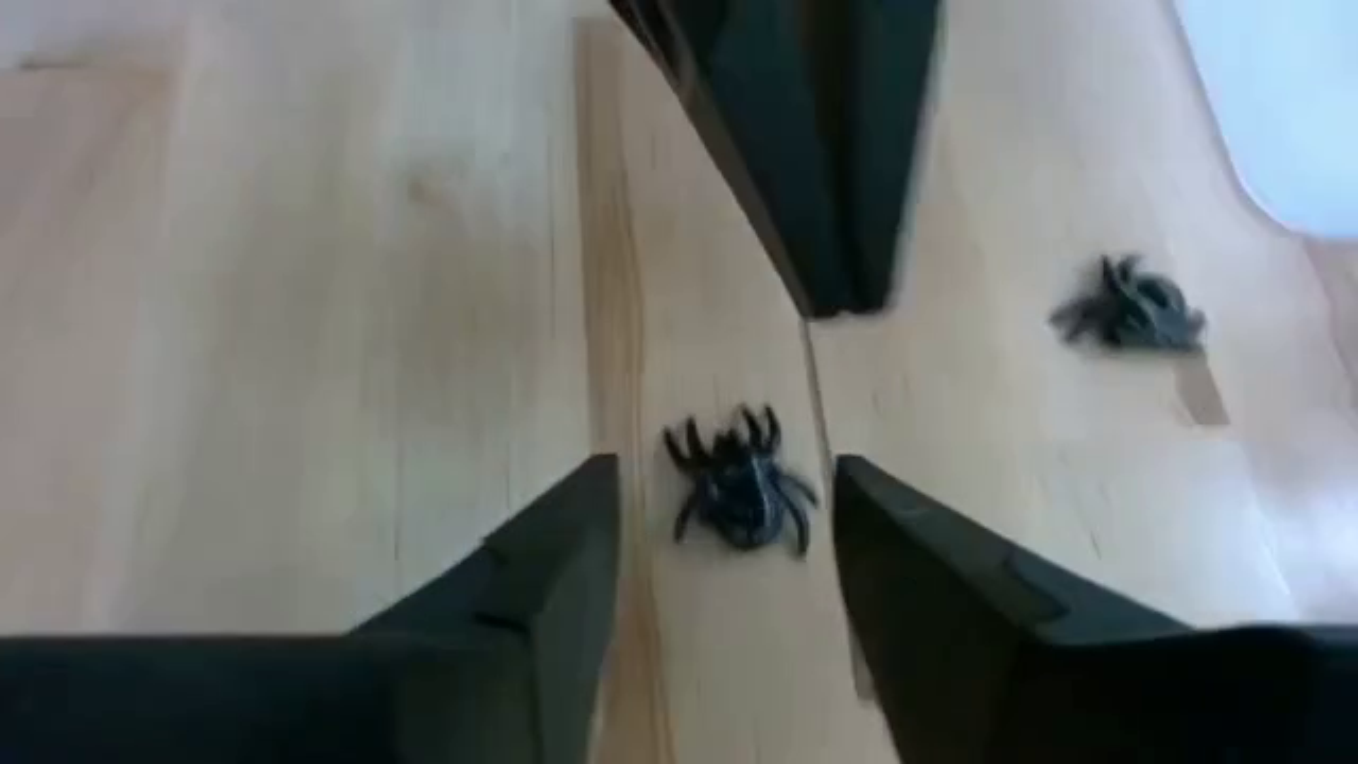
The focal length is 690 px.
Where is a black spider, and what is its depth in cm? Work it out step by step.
Position in the image: (743, 499)
Endpoints: (736, 428), (749, 548)
Span in the image = √((749 − 736)² + (548 − 428)²) = 121 px
Real span ≈ 2.3 cm
Depth = focal length × real span / span in the image = 690 × 2.3 / 121 = 13.1 cm
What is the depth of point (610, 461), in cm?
10.4
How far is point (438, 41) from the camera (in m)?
0.16
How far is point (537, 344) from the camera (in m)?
0.14
